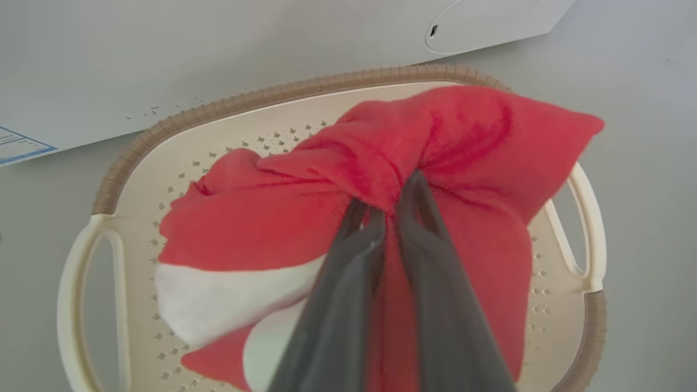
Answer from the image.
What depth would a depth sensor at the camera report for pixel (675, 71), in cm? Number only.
40.8
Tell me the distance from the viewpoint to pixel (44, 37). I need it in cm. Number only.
24.7
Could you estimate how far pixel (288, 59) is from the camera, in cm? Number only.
33.2
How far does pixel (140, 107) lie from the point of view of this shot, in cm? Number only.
35.6
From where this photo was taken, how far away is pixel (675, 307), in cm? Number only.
36.0
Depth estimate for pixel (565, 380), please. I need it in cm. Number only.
22.2
